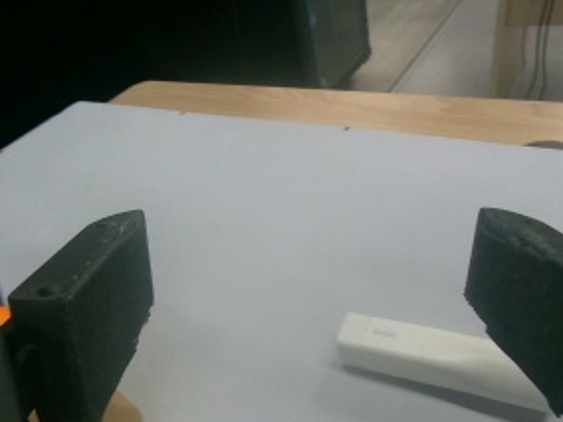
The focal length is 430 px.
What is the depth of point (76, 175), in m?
0.423
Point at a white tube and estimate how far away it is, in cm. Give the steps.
Pixel: (421, 353)
Edges: (440, 385), (452, 333)
Span in pixels = √((452 - 440)² + (385 - 333)²) = 53 px
Physical span ≈ 2.3 cm
Distance from the camera = focal length · physical span / span in pixels = 430 · 2.3 / 53 = 18.7 cm
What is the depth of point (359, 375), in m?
0.205
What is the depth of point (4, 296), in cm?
30.8
